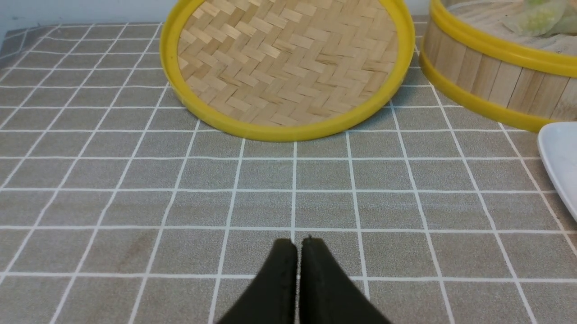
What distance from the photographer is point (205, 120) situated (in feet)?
1.215

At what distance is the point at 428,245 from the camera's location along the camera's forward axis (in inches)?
10.71

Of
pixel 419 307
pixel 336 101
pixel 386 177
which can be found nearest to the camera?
pixel 419 307

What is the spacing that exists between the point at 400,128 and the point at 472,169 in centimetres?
7.2

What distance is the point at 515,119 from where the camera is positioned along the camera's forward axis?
368 mm

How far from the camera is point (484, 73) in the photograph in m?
0.366

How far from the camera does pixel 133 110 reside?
39.6cm

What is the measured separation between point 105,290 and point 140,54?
0.315 metres

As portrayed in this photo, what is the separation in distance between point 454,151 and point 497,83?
0.251 feet

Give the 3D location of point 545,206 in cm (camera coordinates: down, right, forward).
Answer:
(2.9, 18.7, 30.0)

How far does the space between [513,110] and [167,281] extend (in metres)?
0.321

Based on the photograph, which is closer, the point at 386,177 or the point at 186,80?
the point at 386,177

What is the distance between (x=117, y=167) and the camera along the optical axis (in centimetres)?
33.5

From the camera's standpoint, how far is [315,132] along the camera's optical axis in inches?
13.84

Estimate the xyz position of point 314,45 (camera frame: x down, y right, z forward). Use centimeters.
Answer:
(-12.1, 2.4, 40.5)

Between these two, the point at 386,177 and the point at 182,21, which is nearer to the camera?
the point at 386,177

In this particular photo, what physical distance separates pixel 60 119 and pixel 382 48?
0.316 meters

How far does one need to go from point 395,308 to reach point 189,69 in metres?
0.285

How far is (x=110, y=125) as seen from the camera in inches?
14.83

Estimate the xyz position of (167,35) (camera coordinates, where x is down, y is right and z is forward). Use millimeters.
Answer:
(-129, -120, 400)

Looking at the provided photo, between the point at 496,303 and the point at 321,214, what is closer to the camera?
the point at 496,303

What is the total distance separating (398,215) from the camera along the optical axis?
0.292 meters

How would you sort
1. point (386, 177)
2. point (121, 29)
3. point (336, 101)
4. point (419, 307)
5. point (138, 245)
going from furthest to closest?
1. point (121, 29)
2. point (336, 101)
3. point (386, 177)
4. point (138, 245)
5. point (419, 307)
